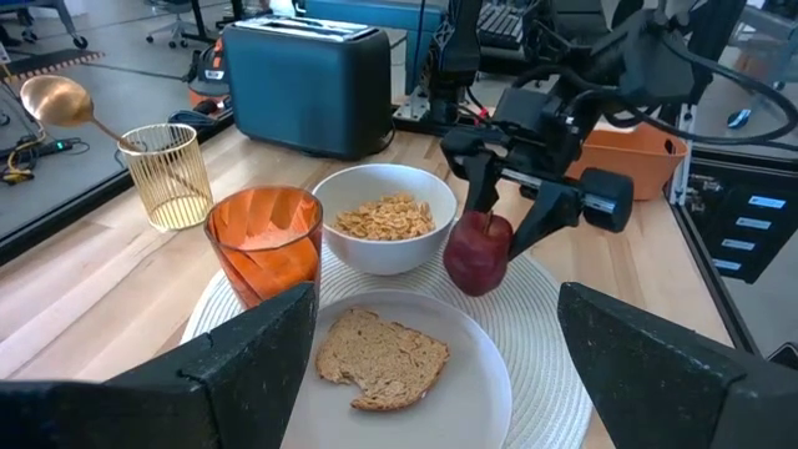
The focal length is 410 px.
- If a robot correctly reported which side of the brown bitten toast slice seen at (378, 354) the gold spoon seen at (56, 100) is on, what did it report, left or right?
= left
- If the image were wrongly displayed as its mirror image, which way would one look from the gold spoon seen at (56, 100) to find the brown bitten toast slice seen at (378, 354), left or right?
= left
